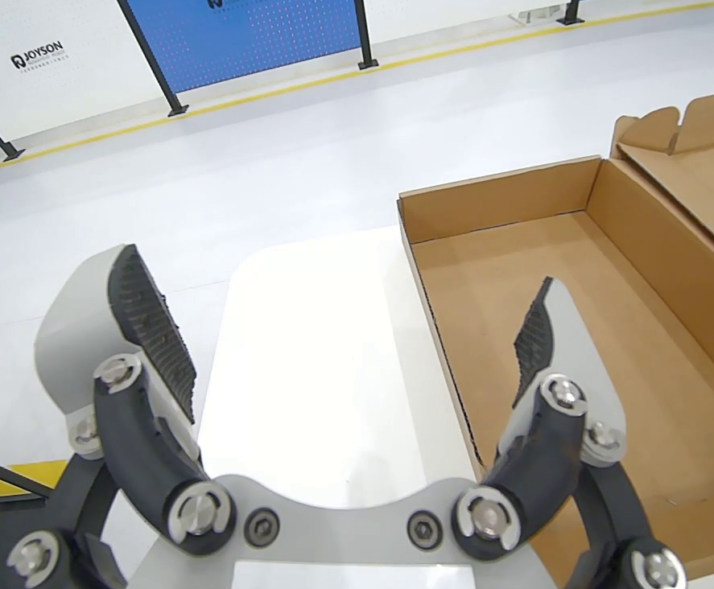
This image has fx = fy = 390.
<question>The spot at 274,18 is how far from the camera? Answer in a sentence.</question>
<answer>Relative to the camera, the spot at 274,18 sits at a depth of 217 cm.</answer>
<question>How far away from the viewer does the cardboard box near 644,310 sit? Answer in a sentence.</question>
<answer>The picture puts the cardboard box near 644,310 at a depth of 34 cm.</answer>
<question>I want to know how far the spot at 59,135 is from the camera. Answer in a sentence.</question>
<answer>The z-distance from the camera to the spot at 59,135 is 248 cm.</answer>
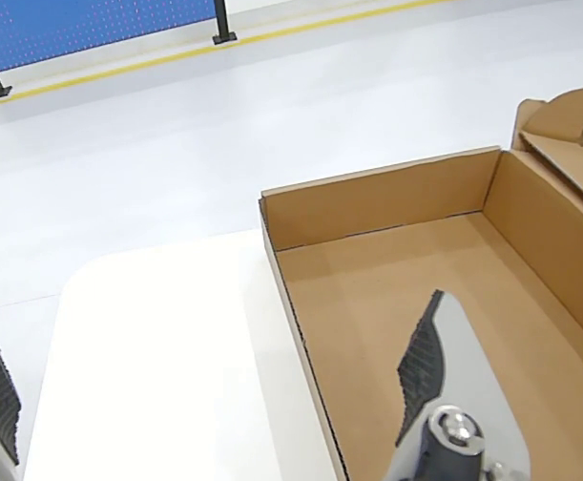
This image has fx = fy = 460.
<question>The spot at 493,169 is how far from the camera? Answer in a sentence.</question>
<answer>Relative to the camera, the spot at 493,169 sits at a depth of 44 cm.</answer>
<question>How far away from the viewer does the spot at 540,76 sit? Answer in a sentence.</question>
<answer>The picture puts the spot at 540,76 at a depth of 208 cm.</answer>
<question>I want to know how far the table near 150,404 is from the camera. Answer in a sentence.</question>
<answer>The z-distance from the camera to the table near 150,404 is 32 cm.</answer>
